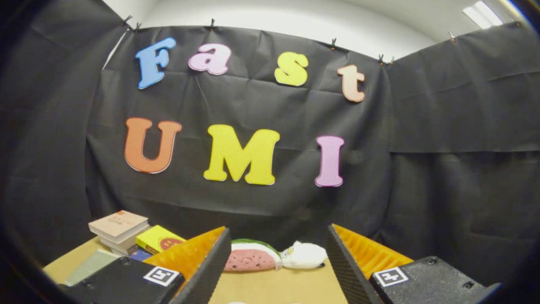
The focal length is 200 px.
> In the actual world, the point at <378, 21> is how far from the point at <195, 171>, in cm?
approximately 207.7 centimeters
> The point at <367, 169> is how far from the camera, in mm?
approximately 1018 millimeters
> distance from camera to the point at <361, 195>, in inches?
approximately 39.3 inches
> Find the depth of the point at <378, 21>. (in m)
approximately 1.200 meters
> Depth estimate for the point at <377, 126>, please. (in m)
approximately 1.056 meters
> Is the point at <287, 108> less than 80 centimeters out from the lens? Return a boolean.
false
